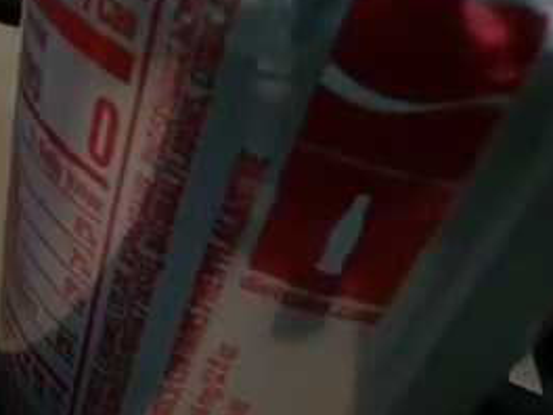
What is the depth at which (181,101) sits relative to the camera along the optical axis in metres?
0.06

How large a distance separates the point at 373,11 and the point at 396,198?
1.5 cm

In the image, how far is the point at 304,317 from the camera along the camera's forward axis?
6.6 centimetres

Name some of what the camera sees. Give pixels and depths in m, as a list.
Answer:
- silver can [267,263]: 0.062 m

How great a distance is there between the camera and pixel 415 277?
64 mm

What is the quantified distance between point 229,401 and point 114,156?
1.14 inches

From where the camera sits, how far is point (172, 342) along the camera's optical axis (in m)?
0.07

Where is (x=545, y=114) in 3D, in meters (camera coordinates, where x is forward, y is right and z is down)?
(0.057, 0.020, -0.007)

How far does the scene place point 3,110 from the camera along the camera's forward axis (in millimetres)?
210

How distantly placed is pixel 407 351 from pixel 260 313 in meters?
0.01

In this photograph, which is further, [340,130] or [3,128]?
[3,128]

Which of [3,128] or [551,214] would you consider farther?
[3,128]

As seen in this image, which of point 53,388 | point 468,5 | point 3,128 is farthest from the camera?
point 3,128

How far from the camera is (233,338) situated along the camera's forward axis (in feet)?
0.22

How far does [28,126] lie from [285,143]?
0.03 m

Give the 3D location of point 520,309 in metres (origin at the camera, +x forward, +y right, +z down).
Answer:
(0.069, 0.023, 0.010)

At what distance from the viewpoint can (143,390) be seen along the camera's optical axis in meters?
0.07

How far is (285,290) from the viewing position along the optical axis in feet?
0.21
